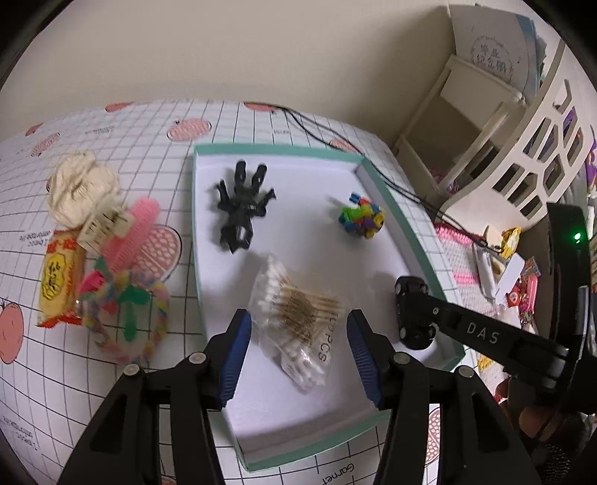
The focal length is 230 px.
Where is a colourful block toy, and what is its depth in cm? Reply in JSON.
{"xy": [362, 220], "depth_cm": 22.3}
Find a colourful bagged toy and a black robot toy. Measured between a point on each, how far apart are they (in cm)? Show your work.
Colourful bagged toy: pixel (127, 310), depth ≈ 14.0 cm
Black robot toy: pixel (241, 209), depth ≈ 18.7 cm
Offset in the image plane ≈ 11.9 cm
Depth offset = 18.7 - 14.0 = 4.7 cm
Distance = sqrt(offset in the image plane^2 + depth offset^2) = sqrt(11.9^2 + 4.7^2) = 12.8 cm
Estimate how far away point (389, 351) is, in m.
0.080
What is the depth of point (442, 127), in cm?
44.2
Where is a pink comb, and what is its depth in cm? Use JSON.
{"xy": [133, 231], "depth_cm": 15.0}
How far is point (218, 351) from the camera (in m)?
0.081
